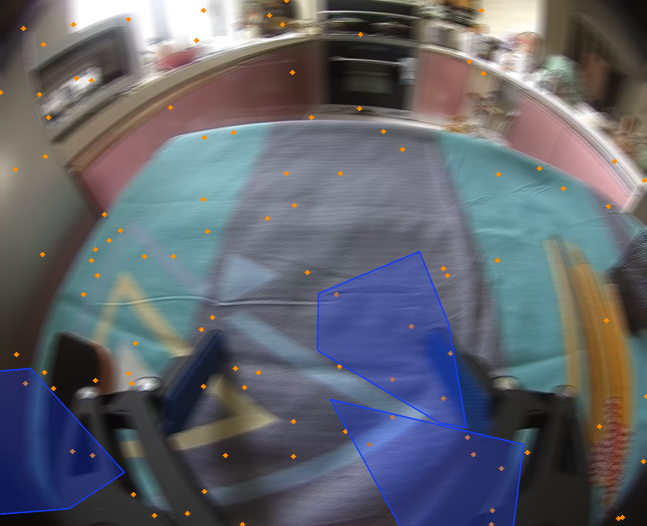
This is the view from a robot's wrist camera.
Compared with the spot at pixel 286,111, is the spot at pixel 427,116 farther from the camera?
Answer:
yes
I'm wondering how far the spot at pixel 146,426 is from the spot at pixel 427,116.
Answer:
245.5 centimeters
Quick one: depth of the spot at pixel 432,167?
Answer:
23.4 centimeters
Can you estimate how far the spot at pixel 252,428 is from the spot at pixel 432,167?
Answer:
27.5 centimeters
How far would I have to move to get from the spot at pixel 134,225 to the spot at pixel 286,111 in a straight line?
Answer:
129.2 centimeters
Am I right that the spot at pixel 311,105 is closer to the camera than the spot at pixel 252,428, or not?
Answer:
no
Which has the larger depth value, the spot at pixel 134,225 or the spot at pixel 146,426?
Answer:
the spot at pixel 134,225
